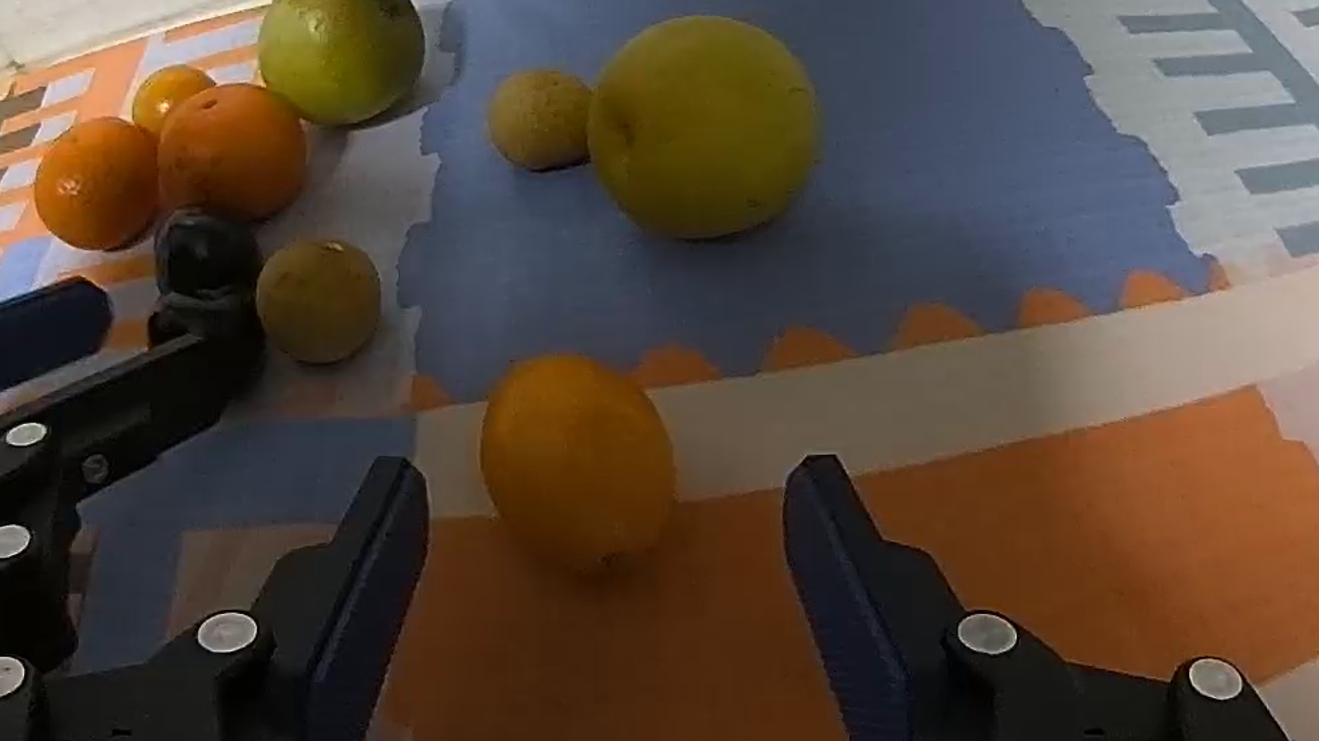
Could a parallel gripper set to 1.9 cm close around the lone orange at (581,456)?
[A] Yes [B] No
[B] No
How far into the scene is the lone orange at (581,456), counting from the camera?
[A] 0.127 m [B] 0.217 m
[A] 0.127 m
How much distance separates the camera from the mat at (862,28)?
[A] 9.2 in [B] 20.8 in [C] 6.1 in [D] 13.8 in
[A] 9.2 in
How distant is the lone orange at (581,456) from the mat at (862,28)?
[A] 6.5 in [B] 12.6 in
[A] 6.5 in
